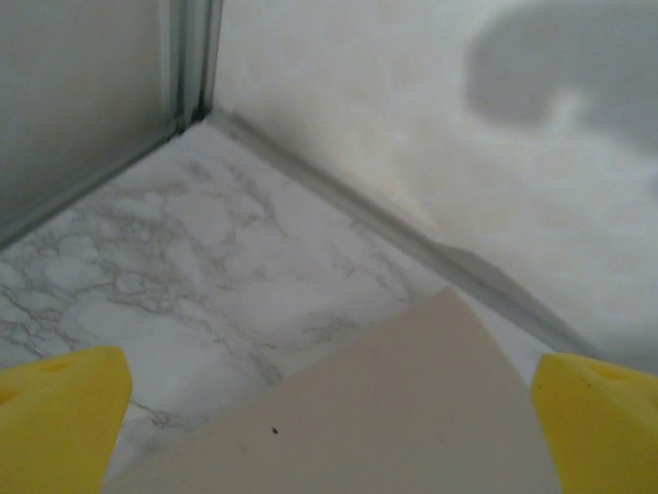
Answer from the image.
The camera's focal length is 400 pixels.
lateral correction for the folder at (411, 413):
Right.
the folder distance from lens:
271 millimetres.
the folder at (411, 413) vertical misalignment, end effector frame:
159 millimetres down.
